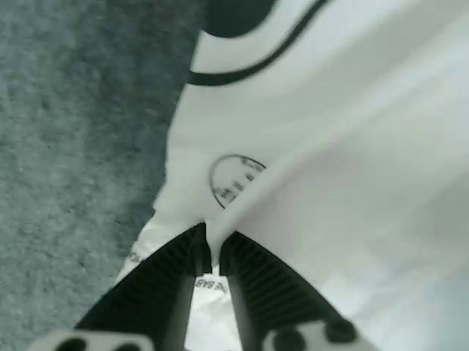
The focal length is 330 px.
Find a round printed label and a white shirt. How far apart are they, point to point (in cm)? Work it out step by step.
Round printed label: pixel (234, 179), depth ~ 14.7 cm
White shirt: pixel (351, 145), depth ~ 14.0 cm
Difference in the image plane ~ 5.1 cm
Depth difference = 14.7 - 14.0 = 0.7 cm
Straight-line distance = sqrt(difference in the image plane**2 + depth difference**2) = sqrt(5.1**2 + 0.7**2) = 5.1 cm
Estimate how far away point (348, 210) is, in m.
0.149
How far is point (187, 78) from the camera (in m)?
0.137
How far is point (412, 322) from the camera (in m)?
0.156
